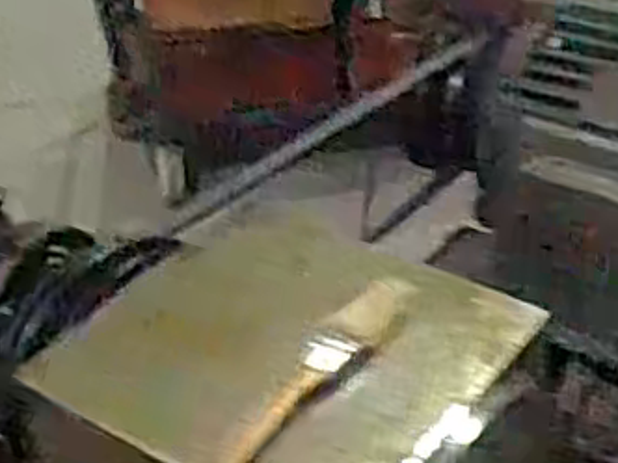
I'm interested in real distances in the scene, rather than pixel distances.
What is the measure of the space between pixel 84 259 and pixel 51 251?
0.020 m

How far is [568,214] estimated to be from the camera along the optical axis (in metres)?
0.725

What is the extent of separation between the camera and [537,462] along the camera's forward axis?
0.704 m

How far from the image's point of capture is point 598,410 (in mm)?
712

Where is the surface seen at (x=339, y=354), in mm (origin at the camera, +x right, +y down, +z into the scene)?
(13, 50, 453)

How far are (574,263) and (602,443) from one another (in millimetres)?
119

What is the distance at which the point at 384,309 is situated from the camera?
476 millimetres

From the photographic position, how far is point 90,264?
612mm

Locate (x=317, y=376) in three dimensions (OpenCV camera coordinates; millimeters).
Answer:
(4, 58, 446)

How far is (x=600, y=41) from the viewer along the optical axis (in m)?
0.718

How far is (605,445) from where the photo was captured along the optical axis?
2.336ft

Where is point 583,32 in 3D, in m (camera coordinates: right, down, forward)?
(0.182, -0.132, 0.723)

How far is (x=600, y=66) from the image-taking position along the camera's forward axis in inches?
28.10

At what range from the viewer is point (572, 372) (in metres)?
0.711
